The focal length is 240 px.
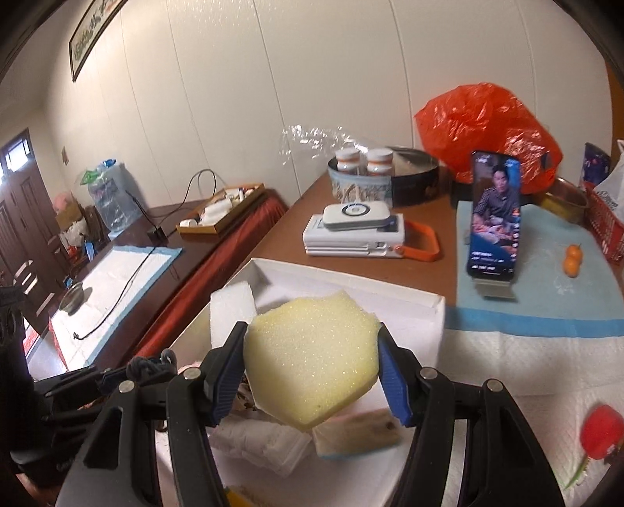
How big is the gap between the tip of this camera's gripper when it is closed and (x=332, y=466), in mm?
135

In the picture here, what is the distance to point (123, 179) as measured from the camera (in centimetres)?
110.5

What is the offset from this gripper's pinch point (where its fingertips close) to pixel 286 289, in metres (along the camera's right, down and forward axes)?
(-0.034, -0.001, 0.196)

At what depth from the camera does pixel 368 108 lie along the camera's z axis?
1.821 ft

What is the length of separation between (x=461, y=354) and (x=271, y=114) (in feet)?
2.591

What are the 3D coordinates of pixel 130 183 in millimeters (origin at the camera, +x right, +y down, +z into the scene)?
(-1152, -514, 1159)

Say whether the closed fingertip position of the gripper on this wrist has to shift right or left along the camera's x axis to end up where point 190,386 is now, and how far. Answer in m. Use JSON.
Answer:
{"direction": "left", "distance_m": 0.042}

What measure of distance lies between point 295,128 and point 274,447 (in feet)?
2.238

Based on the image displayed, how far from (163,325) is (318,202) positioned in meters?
0.439

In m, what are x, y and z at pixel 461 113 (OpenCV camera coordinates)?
(0.280, -0.277, 0.315)

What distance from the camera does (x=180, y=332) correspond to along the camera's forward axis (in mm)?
468

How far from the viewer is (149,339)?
0.413 metres

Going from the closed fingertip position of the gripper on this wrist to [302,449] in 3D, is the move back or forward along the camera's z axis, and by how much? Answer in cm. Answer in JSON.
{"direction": "forward", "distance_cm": 1.9}

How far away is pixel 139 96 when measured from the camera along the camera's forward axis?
722 mm

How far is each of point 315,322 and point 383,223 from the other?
24.9 centimetres

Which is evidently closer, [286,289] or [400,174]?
[286,289]

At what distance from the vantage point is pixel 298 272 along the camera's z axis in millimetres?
304

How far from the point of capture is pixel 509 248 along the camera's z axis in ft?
0.740

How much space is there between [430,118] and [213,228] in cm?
63.4

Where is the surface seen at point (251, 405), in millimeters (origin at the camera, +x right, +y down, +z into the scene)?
(-51, 123, 178)

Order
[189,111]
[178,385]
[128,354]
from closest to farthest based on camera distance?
[178,385]
[128,354]
[189,111]

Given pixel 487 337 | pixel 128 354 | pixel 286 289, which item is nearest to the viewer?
pixel 487 337

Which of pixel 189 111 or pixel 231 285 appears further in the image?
pixel 189 111

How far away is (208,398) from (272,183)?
2.798 feet

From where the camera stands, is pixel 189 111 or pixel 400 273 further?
pixel 189 111

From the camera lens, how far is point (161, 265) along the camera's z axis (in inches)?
23.61

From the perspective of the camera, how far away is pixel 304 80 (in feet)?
1.816
